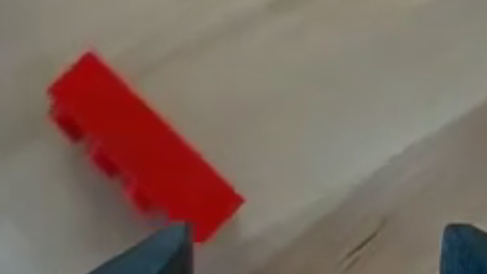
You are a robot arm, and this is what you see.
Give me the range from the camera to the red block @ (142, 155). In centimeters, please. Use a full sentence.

The estimated depth of the red block @ (142, 155) from the camera is 19.5 cm.

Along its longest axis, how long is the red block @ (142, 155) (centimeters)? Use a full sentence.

The actual length of the red block @ (142, 155) is close to 6.6 cm.

